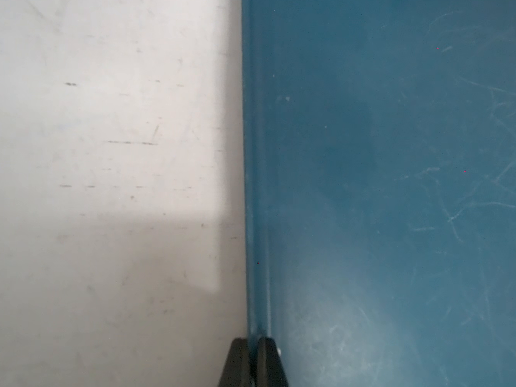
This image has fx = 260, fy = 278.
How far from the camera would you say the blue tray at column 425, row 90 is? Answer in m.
0.112 m
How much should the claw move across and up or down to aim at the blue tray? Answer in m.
0.073 m right, 0.078 m up
